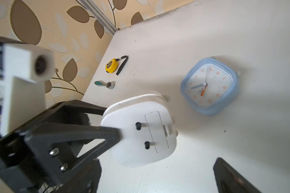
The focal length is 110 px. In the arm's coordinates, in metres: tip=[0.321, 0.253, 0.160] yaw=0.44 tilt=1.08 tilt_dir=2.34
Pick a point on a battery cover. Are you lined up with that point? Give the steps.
Battery cover: pixel (156, 131)
Spot straight below the gripper: (198, 168)
Offset right in the image ≈ -0.014 m
Offset up in the image ≈ 0.035 m
Image right, in the arm's axes = (cos(yaw), sin(yaw)) = (cos(0.44), sin(0.44)) = (0.905, 0.426)
Image up, in the arm's axes = (-sin(yaw), cos(yaw)) = (-0.426, 0.905)
Move = offset right × image right + offset up × image up = -0.014 × (0.905, 0.426) + 0.035 × (-0.426, 0.905) = (-0.028, 0.026) m
Goal = tip + move = (0.321, 0.253) + (-0.028, 0.026) = (0.293, 0.279) m
Length of the move = √((-0.028)² + 0.026²) = 0.038 m
Lined up (within 0.02 m)? 0.038 ≥ 0.02, so no
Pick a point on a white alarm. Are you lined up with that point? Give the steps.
White alarm: pixel (139, 131)
Spot straight below the gripper: (198, 168)
Offset right in the image ≈ -0.033 m
Offset up in the image ≈ 0.035 m
Image right, in the arm's axes = (cos(yaw), sin(yaw)) = (cos(0.44), sin(0.44)) = (0.905, 0.426)
Image up, in the arm's axes = (-sin(yaw), cos(yaw)) = (-0.426, 0.905)
Move = offset right × image right + offset up × image up = -0.033 × (0.905, 0.426) + 0.035 × (-0.426, 0.905) = (-0.045, 0.018) m
Goal = tip + move = (0.321, 0.253) + (-0.045, 0.018) = (0.276, 0.271) m
Length of the move = √((-0.045)² + 0.018²) = 0.048 m
Lined up (within 0.02 m)? 0.048 ≥ 0.02, so no
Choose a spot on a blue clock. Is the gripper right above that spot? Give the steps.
Blue clock: pixel (208, 86)
Spot straight below the gripper: (198, 168)
Offset right in the image ≈ 0.049 m
Offset up in the image ≈ 0.126 m
Image right, in the arm's axes = (cos(yaw), sin(yaw)) = (cos(0.44), sin(0.44)) = (0.905, 0.426)
Image up, in the arm's axes = (-sin(yaw), cos(yaw)) = (-0.426, 0.905)
Move = offset right × image right + offset up × image up = 0.049 × (0.905, 0.426) + 0.126 × (-0.426, 0.905) = (-0.009, 0.135) m
Goal = tip + move = (0.321, 0.253) + (-0.009, 0.135) = (0.312, 0.388) m
Length of the move = √((-0.009)² + 0.135²) = 0.135 m
Lined up (within 0.02 m)? 0.135 ≥ 0.02, so no
